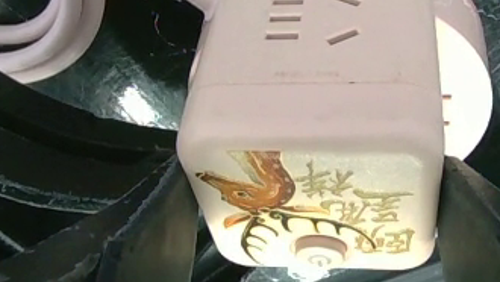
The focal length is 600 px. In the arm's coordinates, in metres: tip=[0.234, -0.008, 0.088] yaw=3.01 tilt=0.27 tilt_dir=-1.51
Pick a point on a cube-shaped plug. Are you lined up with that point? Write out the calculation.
Cube-shaped plug: at (315, 100)
Going straight down, the gripper lands at: (317, 168)
Gap right in the picture: about 0.001 m
Gap up in the picture: about 0.030 m
Picture right, in the arm's axes = (cos(yaw), sin(yaw)) = (cos(3.01), sin(3.01)) = (-0.991, 0.131)
Picture up, in the arm's axes = (-sin(yaw), cos(yaw)) = (-0.131, -0.991)
Move = gap right * picture right + gap up * picture up = 0.001 * (-0.991, 0.131) + 0.030 * (-0.131, -0.991) = (-0.005, -0.030) m
Goal = tip + move = (0.234, -0.008) + (-0.005, -0.030) = (0.229, -0.038) m
Length of the move = sqrt((-0.005)^2 + (-0.030)^2) = 0.030 m
Lined up (within 0.02 m)? 0.030 >= 0.02, so no
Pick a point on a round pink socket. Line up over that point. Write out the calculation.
Round pink socket: at (467, 47)
Going straight down, the gripper lands at: (317, 168)
Gap right in the picture: about 0.041 m
Gap up in the picture: about 0.013 m
Picture right, in the arm's axes = (cos(yaw), sin(yaw)) = (cos(3.01), sin(3.01)) = (-0.991, 0.131)
Picture up, in the arm's axes = (-sin(yaw), cos(yaw)) = (-0.131, -0.991)
Move = gap right * picture right + gap up * picture up = 0.041 * (-0.991, 0.131) + 0.013 * (-0.131, -0.991) = (-0.042, -0.008) m
Goal = tip + move = (0.234, -0.008) + (-0.042, -0.008) = (0.192, -0.016) m
Length of the move = sqrt((-0.042)^2 + (-0.008)^2) = 0.043 m
Lined up before moving (within 0.02 m)? 0.043 >= 0.02, so no
